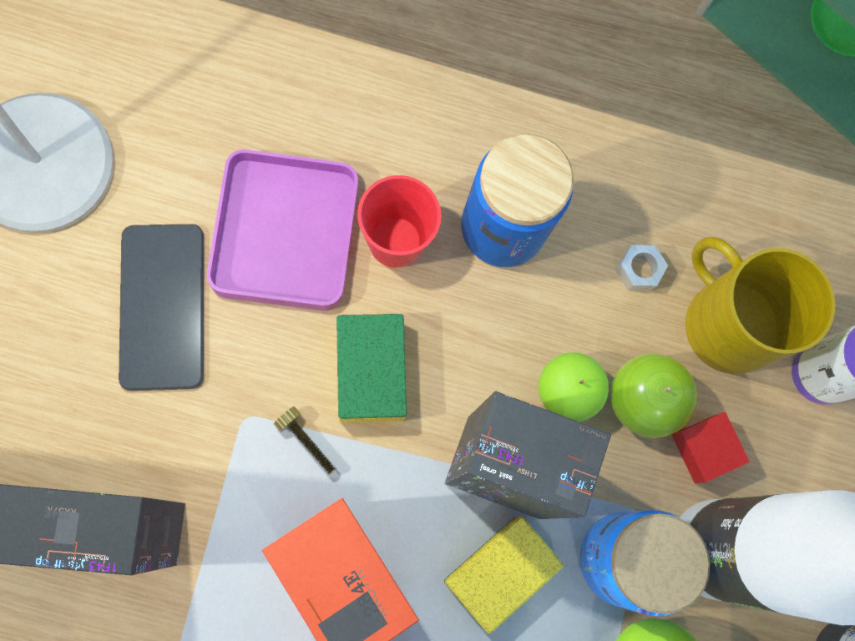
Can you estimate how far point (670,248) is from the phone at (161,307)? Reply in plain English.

Roughly 47.5 cm in a straight line.

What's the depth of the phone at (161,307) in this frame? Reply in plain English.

Its depth is about 89.2 cm.

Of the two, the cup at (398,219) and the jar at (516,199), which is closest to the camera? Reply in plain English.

The nearer one is the jar.

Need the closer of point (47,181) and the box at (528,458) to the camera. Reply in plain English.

That's the box at (528,458).

